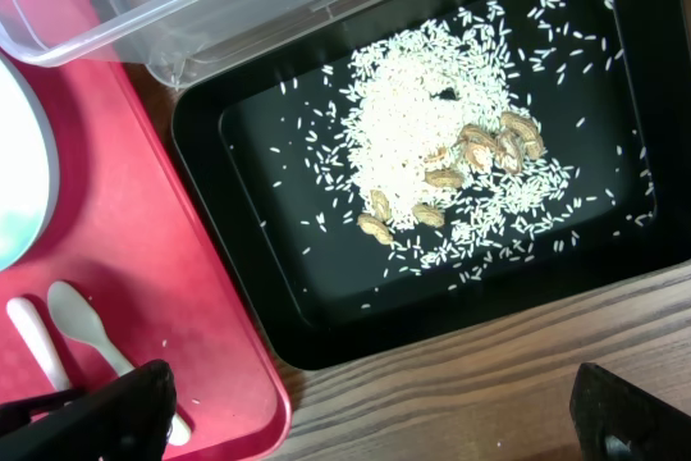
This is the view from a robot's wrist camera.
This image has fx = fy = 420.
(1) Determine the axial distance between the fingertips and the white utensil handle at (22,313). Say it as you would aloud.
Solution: Seven inches
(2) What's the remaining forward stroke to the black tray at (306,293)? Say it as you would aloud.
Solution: Seven inches
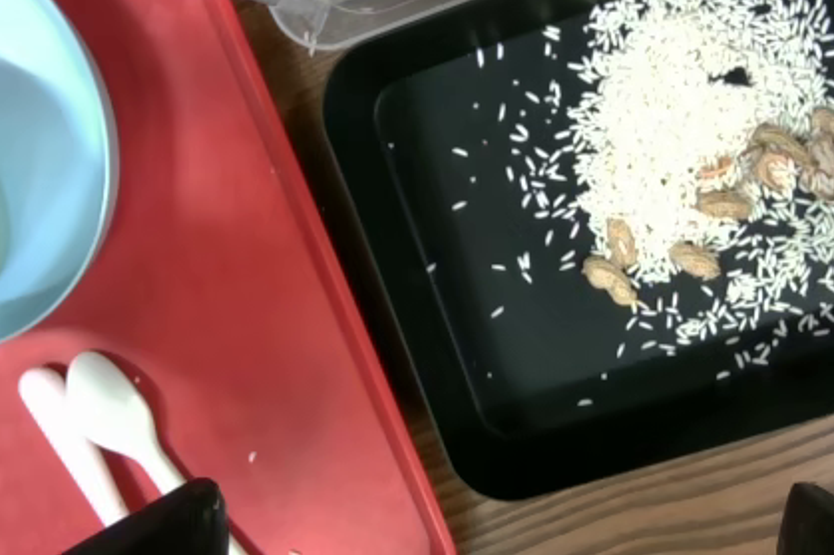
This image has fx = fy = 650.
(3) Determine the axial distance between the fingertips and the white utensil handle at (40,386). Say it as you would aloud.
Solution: Seven inches
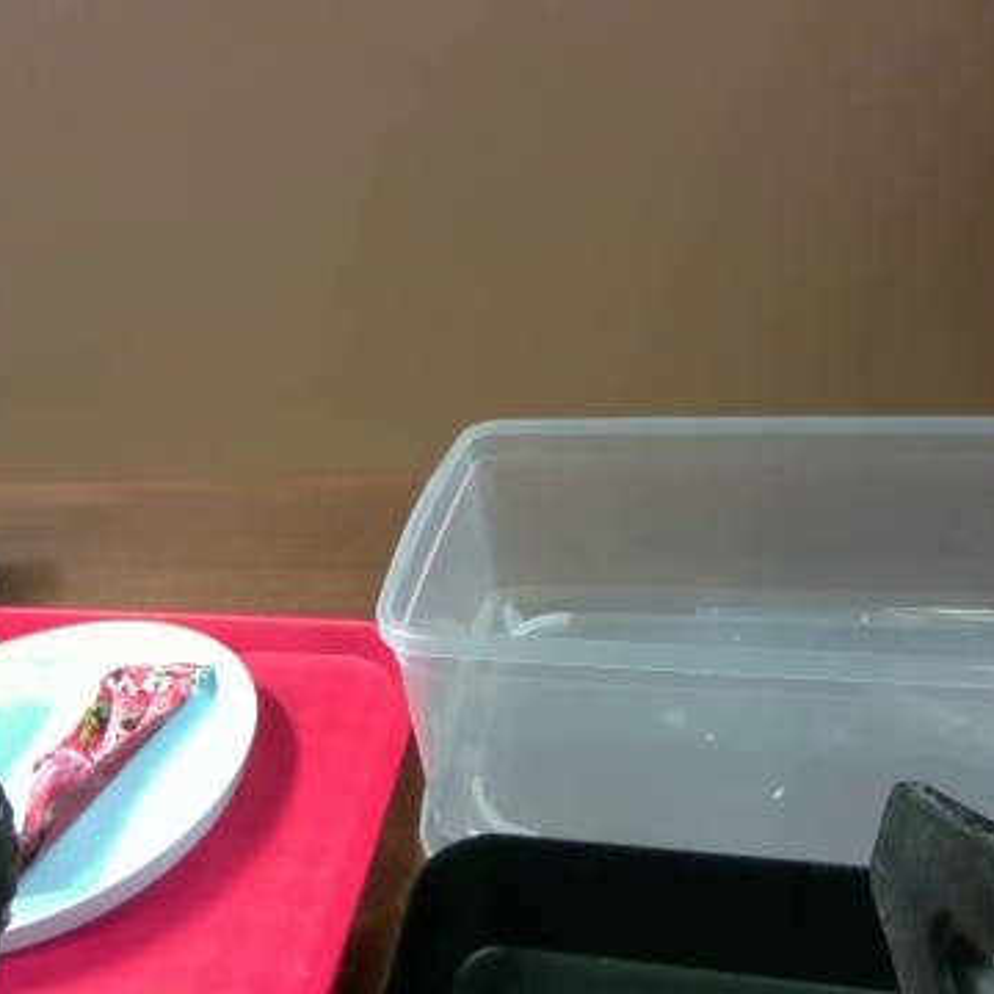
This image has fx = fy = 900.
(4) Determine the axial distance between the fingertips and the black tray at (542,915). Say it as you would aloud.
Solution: Five inches
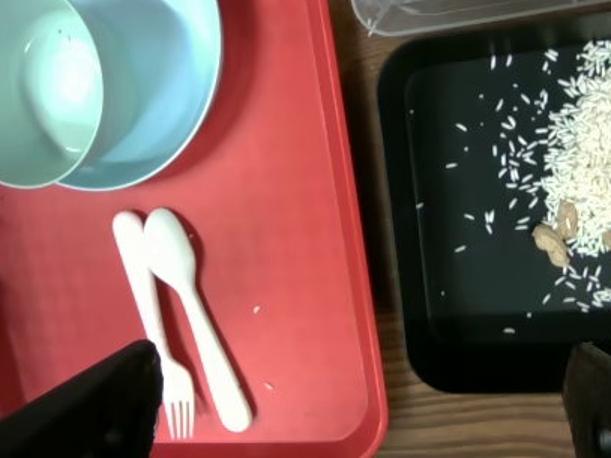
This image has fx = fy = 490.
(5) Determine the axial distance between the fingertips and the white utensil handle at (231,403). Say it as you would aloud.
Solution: Six inches
